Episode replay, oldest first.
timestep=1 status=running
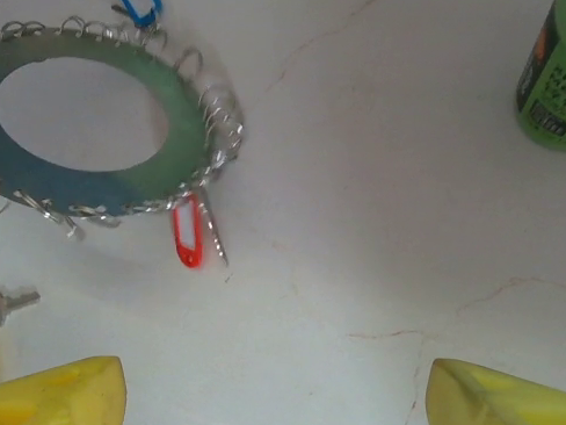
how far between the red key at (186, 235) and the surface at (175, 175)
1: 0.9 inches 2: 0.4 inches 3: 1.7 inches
3
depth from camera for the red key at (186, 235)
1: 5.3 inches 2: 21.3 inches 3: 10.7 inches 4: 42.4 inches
3
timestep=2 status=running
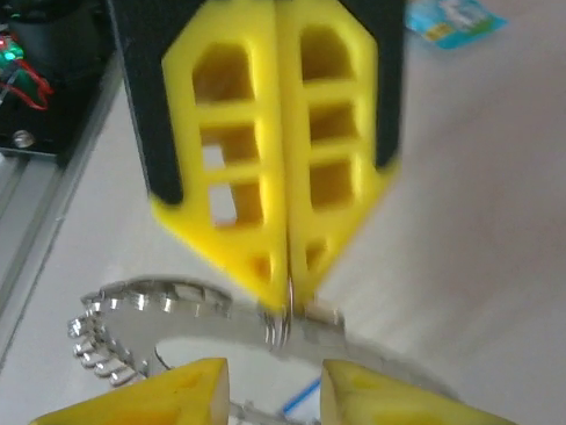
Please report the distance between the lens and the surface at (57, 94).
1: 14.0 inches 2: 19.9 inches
1
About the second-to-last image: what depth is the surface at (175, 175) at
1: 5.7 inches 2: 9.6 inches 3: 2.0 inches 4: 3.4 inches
2
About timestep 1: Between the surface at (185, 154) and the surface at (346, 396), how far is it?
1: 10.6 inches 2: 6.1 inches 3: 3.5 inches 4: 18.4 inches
2
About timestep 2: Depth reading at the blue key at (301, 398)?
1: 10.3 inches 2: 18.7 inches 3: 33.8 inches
1
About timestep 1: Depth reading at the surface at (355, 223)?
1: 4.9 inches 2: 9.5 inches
2
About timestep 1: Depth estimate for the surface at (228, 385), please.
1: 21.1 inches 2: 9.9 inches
2
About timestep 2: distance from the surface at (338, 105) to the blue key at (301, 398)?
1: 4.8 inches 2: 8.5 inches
2
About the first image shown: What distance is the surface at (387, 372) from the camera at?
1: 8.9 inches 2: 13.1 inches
1
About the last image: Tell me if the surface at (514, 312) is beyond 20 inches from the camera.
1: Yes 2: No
2
